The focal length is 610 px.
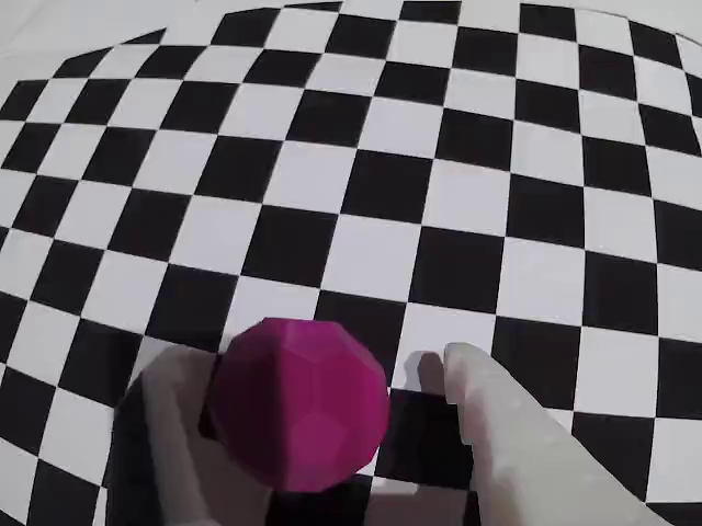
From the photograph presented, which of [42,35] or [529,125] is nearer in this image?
[529,125]

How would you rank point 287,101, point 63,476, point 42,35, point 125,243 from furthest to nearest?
point 42,35 → point 287,101 → point 125,243 → point 63,476

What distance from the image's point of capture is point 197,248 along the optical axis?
143 mm

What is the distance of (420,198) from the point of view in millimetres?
148

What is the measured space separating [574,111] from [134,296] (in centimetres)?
13.1

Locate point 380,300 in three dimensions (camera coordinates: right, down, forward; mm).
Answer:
(-3, 9, 135)

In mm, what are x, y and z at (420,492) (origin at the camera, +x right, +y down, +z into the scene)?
(5, 48, 116)

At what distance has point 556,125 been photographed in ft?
0.527

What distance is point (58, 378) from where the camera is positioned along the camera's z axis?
125 millimetres

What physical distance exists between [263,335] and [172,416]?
0.041 m

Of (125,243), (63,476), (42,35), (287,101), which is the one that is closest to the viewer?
(63,476)

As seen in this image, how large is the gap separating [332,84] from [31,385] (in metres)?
0.120

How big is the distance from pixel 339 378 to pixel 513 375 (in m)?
0.045

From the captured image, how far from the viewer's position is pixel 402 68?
171 millimetres

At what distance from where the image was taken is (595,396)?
0.123 m

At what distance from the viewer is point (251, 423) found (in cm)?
9.6

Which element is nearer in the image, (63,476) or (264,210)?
(63,476)

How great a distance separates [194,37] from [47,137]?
61 millimetres

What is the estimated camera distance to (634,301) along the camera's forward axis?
133 millimetres

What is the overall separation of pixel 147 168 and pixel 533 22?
13.1 centimetres

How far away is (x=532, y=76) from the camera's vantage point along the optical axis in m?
0.170

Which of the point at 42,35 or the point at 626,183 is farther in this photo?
the point at 42,35

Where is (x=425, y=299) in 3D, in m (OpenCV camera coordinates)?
(0.007, 0.009, 0.135)
